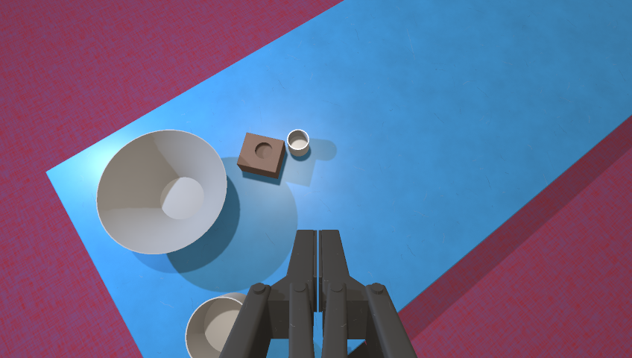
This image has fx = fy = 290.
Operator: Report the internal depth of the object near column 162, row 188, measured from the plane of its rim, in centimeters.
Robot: Approximately 6.7 centimetres
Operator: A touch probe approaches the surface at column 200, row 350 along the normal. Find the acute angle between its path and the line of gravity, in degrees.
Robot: Approximately 88 deg
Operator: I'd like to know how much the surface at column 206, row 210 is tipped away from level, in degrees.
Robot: Approximately 50 deg
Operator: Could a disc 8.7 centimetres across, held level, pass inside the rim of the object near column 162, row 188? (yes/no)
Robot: Yes
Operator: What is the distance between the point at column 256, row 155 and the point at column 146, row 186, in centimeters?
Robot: Approximately 17.7 centimetres
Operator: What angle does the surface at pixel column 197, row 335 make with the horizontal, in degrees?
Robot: Approximately 88 deg
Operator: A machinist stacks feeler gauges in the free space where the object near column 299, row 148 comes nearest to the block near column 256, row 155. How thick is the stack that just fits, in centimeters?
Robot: Approximately 0.4 centimetres
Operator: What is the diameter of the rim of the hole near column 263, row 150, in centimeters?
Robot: Approximately 2.7 centimetres
